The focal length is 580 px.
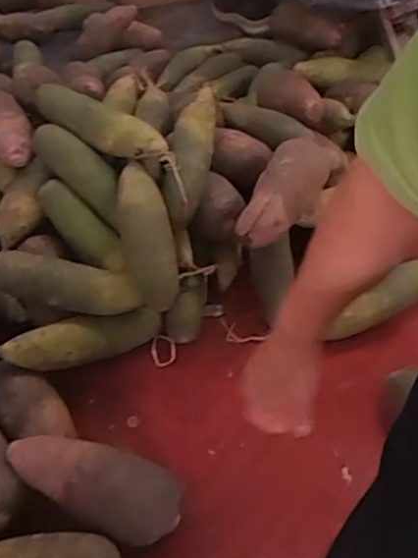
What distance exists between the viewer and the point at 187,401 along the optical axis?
28.32 inches

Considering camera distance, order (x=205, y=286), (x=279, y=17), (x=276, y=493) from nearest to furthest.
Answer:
(x=276, y=493), (x=205, y=286), (x=279, y=17)

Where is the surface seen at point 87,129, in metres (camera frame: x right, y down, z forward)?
(-0.156, -0.193, 0.738)

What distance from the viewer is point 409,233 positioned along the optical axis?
0.41 metres

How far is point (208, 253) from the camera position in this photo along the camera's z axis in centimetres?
82.4

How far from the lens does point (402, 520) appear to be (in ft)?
1.12

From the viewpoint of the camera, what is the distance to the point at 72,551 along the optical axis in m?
0.54

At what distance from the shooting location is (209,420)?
0.70 meters

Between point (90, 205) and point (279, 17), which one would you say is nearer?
point (90, 205)

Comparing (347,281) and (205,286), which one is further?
(205,286)

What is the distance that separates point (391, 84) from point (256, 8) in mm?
1076

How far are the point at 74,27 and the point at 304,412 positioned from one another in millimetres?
1098

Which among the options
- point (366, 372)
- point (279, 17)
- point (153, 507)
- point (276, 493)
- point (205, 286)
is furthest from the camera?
point (279, 17)

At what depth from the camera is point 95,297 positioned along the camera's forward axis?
69.9 centimetres

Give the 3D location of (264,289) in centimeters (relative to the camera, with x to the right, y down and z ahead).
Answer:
(7.3, 1.3, 76.3)

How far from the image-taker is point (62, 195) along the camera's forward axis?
73.2 cm

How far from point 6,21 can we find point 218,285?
847 mm

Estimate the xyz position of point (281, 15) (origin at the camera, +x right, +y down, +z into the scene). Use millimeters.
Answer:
(149, -545, 1170)

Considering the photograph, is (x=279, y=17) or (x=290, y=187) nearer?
(x=290, y=187)

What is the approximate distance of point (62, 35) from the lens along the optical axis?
129.5cm

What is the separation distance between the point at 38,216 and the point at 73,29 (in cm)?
74.4

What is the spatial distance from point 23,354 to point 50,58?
28.28 inches

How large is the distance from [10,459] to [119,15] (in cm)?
90.3
